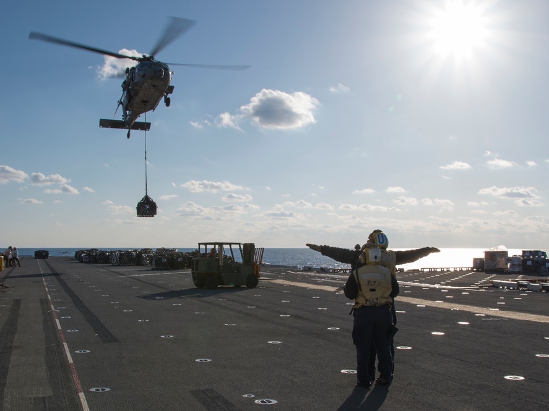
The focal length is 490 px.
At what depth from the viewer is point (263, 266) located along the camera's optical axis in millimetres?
53143

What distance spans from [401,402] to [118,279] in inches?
1100

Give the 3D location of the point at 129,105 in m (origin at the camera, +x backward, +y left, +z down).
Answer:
(-30.05, 8.89, -6.11)

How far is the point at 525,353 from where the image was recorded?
9240mm

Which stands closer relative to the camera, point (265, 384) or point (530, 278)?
point (265, 384)

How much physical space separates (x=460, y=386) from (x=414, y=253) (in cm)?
212

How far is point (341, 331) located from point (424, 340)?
197 cm

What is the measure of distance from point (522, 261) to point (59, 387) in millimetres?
42893

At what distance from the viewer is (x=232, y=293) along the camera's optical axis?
21521 millimetres

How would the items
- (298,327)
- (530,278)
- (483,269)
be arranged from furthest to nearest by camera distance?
(483,269) → (530,278) → (298,327)

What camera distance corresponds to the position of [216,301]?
18.3 m

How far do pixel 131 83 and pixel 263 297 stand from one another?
15938 millimetres

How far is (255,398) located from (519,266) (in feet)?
137

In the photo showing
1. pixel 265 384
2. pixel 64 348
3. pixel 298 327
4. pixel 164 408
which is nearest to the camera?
pixel 164 408

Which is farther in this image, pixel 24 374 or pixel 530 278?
pixel 530 278

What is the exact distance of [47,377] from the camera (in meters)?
7.48

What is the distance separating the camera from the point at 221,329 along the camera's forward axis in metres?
12.1

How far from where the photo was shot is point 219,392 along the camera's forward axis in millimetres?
6763

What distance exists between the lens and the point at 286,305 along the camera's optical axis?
17.3 m

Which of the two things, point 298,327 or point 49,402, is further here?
point 298,327

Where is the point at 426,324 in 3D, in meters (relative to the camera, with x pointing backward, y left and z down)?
(-12.78, -3.91, 3.06)

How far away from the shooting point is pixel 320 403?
6275 mm

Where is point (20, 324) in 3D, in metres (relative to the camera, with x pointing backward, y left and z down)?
(-12.90, 6.73, 3.15)
